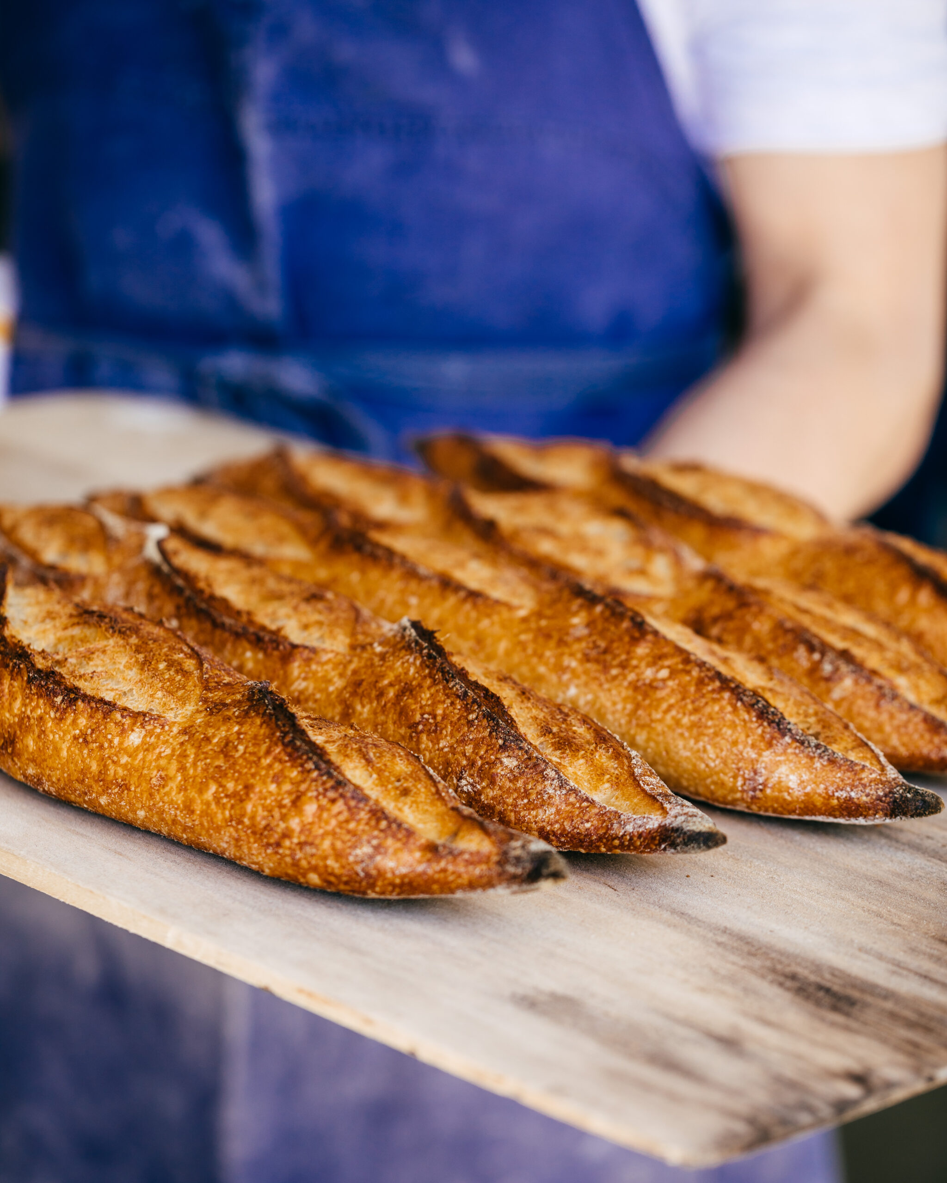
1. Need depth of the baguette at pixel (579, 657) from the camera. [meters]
about 0.670 m
